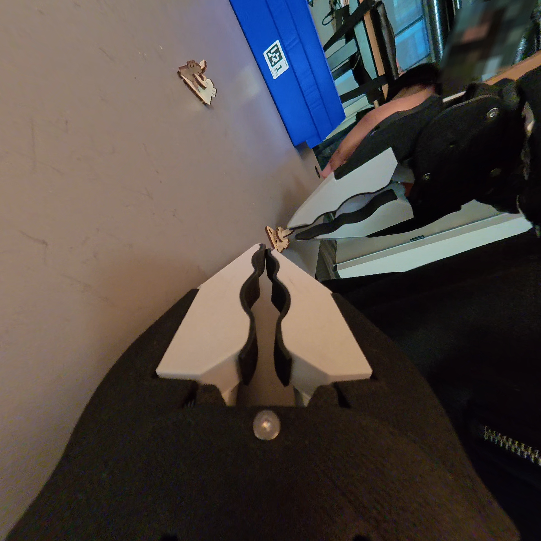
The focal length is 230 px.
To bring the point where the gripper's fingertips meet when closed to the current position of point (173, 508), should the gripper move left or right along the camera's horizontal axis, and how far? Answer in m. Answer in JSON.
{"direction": "left", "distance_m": 0.017}

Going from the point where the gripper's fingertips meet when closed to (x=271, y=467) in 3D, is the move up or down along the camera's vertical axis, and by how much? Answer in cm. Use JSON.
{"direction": "down", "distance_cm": 5.3}

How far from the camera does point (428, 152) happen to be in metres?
0.151

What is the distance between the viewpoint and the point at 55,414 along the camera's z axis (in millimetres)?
71

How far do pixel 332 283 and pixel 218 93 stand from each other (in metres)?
0.259

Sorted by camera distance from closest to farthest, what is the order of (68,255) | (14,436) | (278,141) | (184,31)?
(14,436) < (68,255) < (184,31) < (278,141)

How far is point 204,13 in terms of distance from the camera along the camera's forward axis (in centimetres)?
26.4

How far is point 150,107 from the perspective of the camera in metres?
0.145

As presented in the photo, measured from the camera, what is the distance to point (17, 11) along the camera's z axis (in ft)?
0.313

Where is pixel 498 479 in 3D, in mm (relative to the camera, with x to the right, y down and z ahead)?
(142, 130, 141)

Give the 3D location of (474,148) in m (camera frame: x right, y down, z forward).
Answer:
(0.131, -0.079, 0.146)

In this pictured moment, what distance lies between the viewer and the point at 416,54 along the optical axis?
482.1cm

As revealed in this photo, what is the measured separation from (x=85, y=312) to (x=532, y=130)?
8.48 inches

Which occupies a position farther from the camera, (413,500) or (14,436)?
(14,436)

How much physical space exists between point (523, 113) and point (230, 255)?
0.636ft

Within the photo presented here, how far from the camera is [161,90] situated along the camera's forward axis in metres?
0.159

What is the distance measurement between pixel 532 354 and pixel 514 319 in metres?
0.025

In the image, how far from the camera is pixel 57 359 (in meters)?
0.075

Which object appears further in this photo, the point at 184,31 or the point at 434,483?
the point at 184,31

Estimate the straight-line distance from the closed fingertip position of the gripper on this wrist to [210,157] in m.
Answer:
0.100

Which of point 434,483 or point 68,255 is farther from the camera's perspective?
point 68,255

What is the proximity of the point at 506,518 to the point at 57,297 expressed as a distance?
0.129m

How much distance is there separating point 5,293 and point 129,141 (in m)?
0.095

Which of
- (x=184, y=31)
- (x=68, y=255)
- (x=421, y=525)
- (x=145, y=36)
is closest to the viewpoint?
(x=421, y=525)

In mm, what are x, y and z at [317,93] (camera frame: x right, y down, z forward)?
(79, -301, 387)

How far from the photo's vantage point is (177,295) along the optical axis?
0.122 meters

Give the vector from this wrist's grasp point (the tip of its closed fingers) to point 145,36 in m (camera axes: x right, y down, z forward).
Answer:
(-0.089, -0.152, 0.009)
